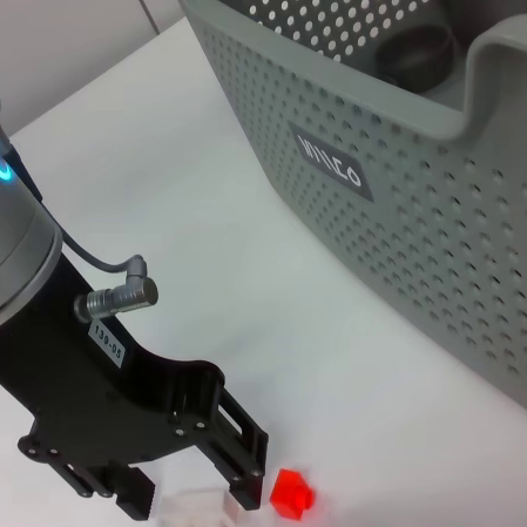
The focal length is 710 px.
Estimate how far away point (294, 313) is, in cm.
38.3
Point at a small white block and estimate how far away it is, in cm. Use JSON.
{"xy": [197, 515], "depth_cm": 31.5}
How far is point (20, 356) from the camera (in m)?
0.226
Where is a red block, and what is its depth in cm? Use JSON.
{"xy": [291, 493], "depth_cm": 30.1}
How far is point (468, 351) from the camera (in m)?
0.293
